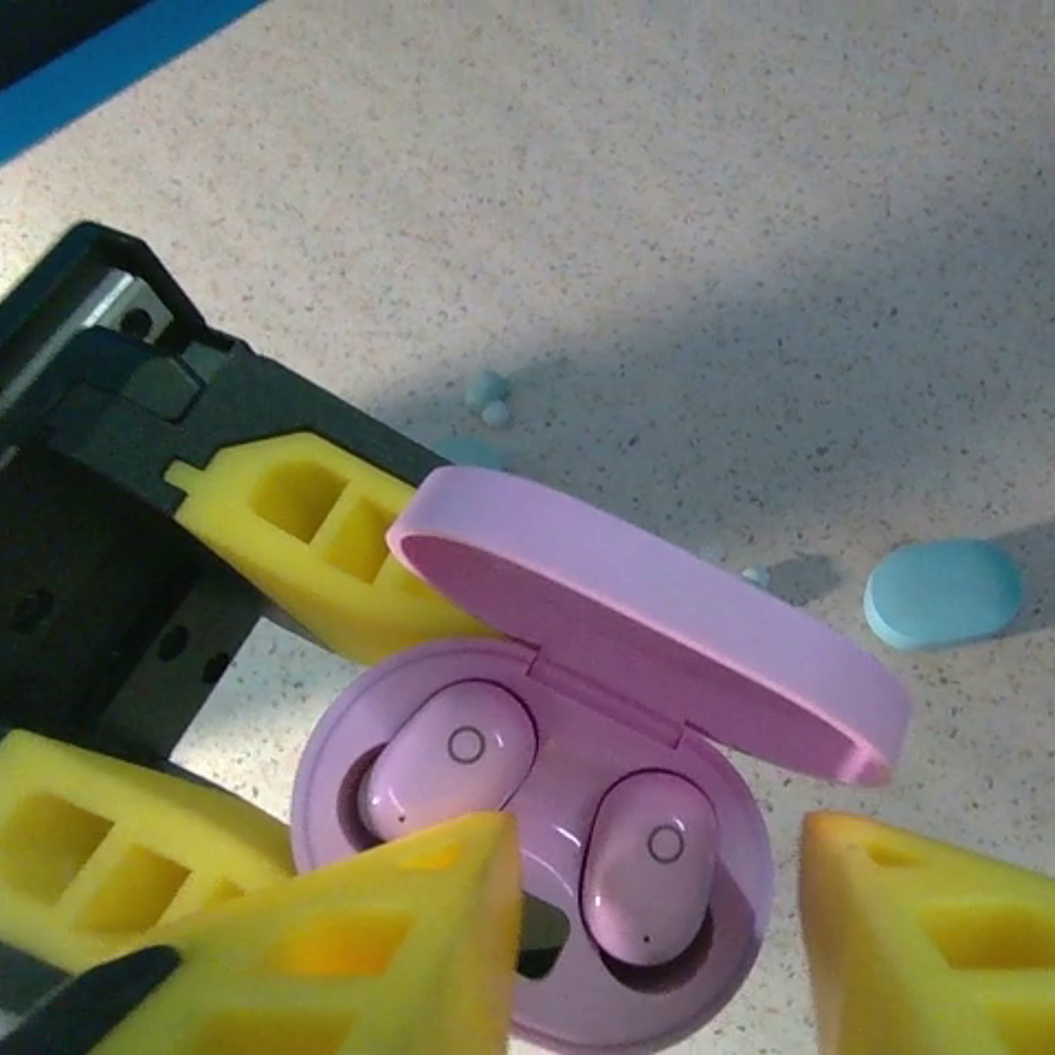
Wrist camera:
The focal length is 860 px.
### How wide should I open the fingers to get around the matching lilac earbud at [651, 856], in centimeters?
1.4 cm or so.

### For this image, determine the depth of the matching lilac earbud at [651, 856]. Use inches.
The matching lilac earbud at [651, 856] sits about 3.8 in away.

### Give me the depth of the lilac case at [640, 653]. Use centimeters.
Around 10.4 cm.

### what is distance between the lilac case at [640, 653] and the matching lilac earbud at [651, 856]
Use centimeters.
I'd say 2.3 cm.

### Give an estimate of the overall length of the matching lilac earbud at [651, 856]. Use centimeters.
I make the matching lilac earbud at [651, 856] about 2.1 cm.

